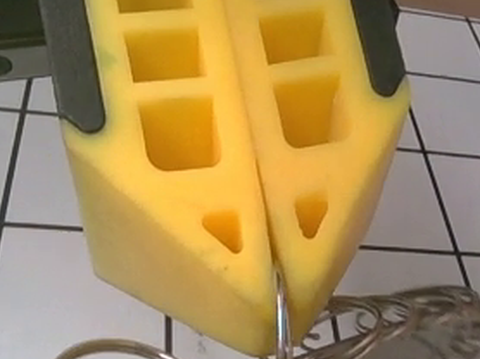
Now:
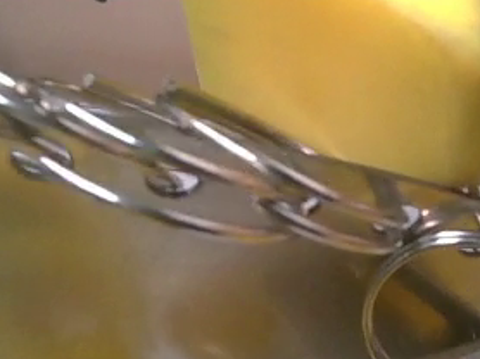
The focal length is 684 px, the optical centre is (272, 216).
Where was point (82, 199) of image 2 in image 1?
moved
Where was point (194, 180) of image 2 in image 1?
moved
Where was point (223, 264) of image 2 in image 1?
moved
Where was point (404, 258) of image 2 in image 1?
moved
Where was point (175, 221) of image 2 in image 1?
moved
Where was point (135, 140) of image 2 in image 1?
moved
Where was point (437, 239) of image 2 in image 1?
moved
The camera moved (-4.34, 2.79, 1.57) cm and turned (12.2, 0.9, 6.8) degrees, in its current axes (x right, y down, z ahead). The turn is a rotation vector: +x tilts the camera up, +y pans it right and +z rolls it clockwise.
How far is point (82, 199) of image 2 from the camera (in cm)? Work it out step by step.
Match in image 1: it moved, so can't triangulate
Depth ≈ 5.9 cm
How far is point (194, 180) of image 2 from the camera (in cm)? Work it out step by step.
Match in image 1: it moved, so can't triangulate
Depth ≈ 5.9 cm
